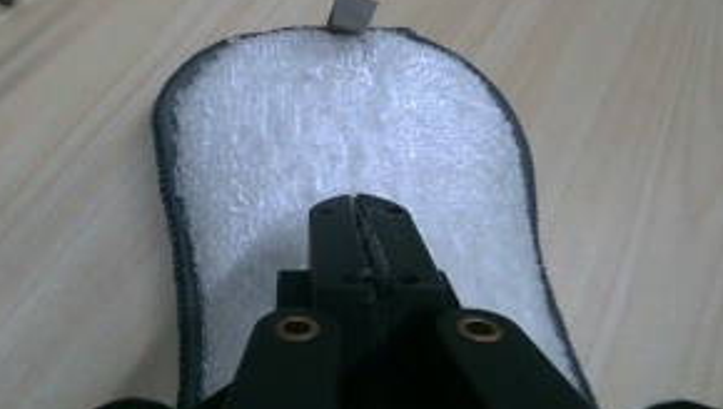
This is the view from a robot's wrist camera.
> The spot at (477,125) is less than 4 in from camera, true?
no
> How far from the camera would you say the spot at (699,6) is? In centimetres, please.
21.3 cm from the camera.
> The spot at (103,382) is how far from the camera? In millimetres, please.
Close to 112 mm.
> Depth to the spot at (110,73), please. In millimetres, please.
Roughly 144 mm.
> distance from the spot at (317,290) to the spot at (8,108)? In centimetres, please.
About 10.8 cm apart.
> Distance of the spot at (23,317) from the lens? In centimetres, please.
11.3 cm.
